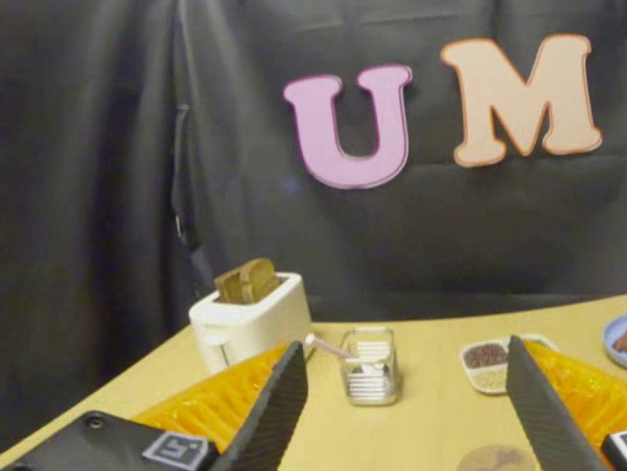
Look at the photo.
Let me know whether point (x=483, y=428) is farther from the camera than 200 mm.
Yes
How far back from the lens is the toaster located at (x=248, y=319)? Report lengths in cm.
About 55.3 cm.
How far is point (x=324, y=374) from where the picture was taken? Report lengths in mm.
It's roughly 642 mm from the lens.
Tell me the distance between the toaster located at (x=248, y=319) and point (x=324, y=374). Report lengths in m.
approx 0.188 m
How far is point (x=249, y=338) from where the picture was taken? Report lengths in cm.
Around 54.5 cm.
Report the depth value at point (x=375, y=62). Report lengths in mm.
824 mm.
